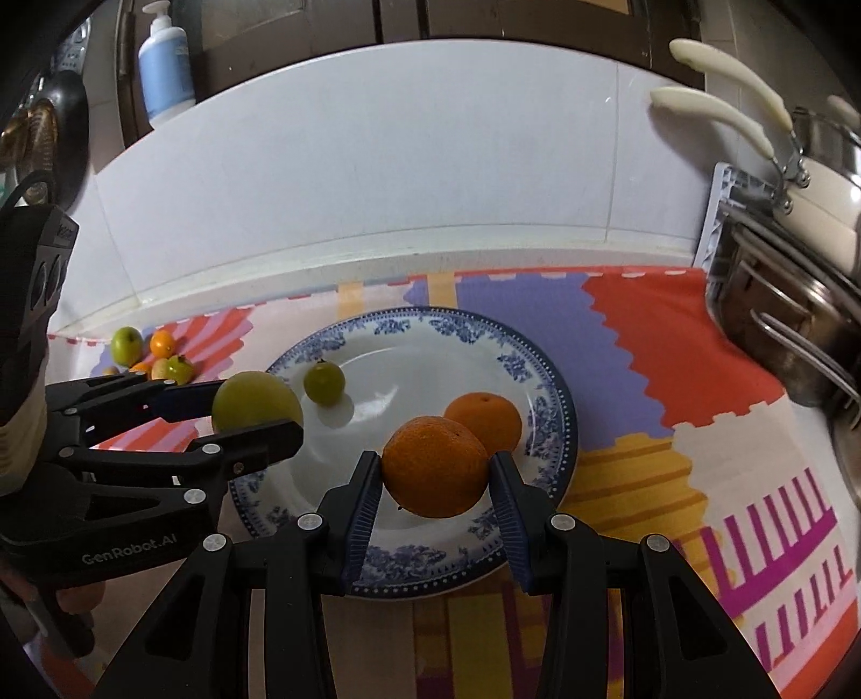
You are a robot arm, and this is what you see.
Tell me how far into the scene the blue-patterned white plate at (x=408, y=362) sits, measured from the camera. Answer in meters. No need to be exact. about 0.24 m
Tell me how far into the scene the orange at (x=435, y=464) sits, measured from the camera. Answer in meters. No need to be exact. about 0.10 m
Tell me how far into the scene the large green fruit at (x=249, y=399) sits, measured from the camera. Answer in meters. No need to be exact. about 0.13 m
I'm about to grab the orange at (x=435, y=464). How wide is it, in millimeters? about 36 mm
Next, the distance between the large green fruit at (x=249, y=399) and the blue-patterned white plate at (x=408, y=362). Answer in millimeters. about 125 mm
